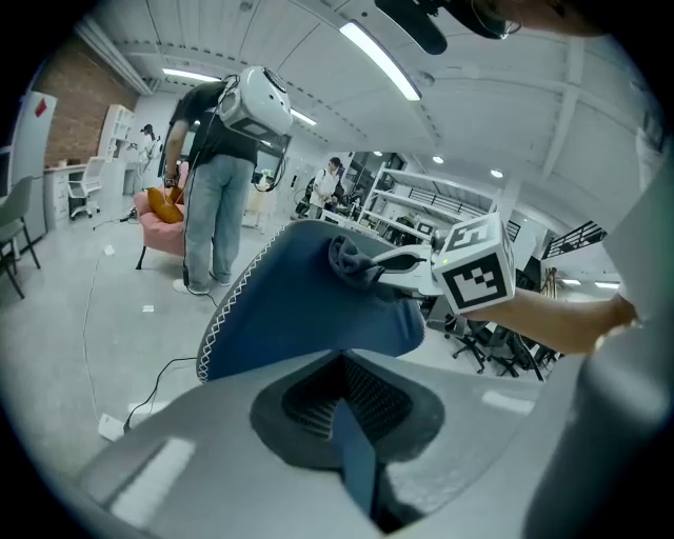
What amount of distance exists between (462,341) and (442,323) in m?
2.097

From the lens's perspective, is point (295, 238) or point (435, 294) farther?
point (295, 238)

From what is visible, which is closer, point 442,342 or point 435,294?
point 435,294

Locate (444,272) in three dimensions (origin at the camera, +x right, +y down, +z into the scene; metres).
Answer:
(0.097, 0.001, 0.130)

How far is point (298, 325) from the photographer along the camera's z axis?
22.5 centimetres

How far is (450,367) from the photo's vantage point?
1.228m

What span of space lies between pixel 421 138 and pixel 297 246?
3606mm

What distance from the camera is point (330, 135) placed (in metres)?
3.670

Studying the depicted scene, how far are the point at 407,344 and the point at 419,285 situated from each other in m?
0.267

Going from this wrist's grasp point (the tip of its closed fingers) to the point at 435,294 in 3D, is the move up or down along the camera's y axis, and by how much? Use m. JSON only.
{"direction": "up", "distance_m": 0.029}

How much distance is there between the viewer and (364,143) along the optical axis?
3369mm

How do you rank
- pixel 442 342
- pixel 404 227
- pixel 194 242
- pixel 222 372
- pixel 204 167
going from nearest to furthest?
pixel 222 372
pixel 204 167
pixel 194 242
pixel 442 342
pixel 404 227

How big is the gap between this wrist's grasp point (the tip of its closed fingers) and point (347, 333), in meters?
0.185

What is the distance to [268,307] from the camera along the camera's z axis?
0.188 metres

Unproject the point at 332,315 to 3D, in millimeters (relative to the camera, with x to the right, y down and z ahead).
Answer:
(-11, 74, 257)

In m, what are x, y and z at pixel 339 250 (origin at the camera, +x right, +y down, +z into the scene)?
(0.001, -0.030, 0.228)

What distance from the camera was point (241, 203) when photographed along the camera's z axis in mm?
836

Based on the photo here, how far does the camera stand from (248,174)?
0.742 metres

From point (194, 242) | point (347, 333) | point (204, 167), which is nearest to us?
point (347, 333)

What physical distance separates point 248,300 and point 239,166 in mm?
890

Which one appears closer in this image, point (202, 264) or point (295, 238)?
point (295, 238)

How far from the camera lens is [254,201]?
2157 mm

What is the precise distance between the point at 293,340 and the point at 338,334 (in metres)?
0.085

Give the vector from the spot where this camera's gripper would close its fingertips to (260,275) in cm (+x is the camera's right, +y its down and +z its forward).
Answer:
(-9.9, -4.8, 6.4)

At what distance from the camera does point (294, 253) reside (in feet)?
0.676

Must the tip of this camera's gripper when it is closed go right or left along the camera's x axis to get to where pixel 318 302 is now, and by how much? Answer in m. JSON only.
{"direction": "left", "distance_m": 0.039}

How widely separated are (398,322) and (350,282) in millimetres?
204
